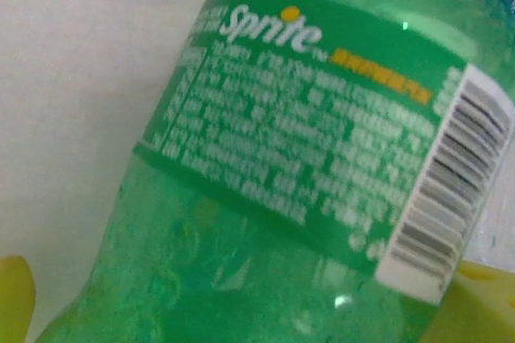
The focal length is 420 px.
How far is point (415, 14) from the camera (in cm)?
6.5
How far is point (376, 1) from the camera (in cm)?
6.5
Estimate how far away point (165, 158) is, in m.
0.071
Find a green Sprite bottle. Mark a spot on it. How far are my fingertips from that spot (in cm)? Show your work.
Where the fingertips would meet: at (217, 277), depth ≈ 9.4 cm
Green Sprite bottle: at (317, 185), depth ≈ 6.1 cm
Forward = object depth - fingertip depth = 6.1 - 9.4 = -3.3 cm
Right of the fingertips ≈ 1.4 cm
Down from the fingertips ≈ -2.5 cm
Straight-line distance = √(forward² + right² + down²) = √((-3.3)² + 1.4² + (-2.5)²) = 4.4 cm
